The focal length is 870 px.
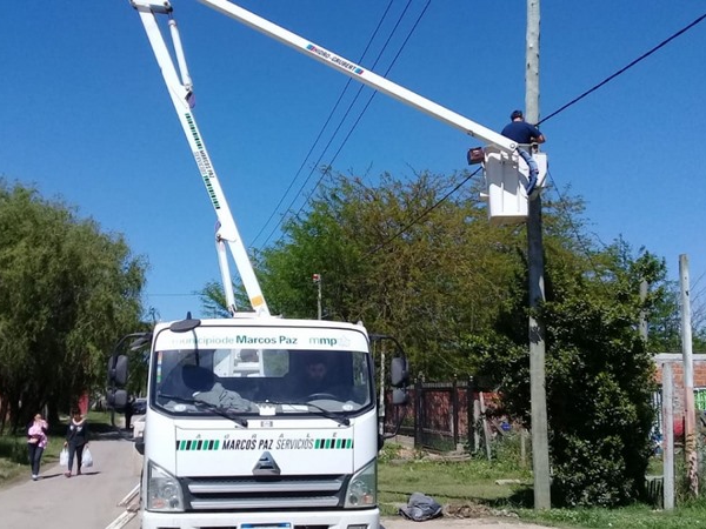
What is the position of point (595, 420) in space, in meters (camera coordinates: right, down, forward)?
(3.64, 2.34, 13.12)

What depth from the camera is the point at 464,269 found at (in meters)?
30.6

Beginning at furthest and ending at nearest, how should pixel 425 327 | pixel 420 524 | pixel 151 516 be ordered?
pixel 425 327, pixel 420 524, pixel 151 516

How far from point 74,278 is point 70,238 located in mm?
1716

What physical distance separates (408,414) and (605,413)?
20.0 metres

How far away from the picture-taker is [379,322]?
3024cm

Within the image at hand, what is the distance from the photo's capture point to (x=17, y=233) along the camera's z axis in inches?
1383

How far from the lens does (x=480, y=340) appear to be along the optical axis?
14193mm

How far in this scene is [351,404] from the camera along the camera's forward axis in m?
8.57

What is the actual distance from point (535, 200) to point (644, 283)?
243 centimetres

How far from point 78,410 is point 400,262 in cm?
1263

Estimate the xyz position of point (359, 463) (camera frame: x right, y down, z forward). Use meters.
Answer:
(0.06, 1.89, 8.24)

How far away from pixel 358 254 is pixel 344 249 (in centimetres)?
57

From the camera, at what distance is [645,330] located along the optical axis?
14621 millimetres

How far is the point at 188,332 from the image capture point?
8.63 m

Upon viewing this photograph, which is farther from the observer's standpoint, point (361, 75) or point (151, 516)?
point (361, 75)

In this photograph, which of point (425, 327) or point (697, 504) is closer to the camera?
point (697, 504)

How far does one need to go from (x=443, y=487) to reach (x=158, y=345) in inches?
438

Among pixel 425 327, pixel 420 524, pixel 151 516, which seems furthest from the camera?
pixel 425 327

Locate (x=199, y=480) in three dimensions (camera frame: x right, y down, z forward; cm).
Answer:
(-140, 197, 790)

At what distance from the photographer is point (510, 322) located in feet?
46.7

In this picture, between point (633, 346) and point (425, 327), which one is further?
point (425, 327)

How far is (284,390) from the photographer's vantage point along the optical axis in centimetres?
851
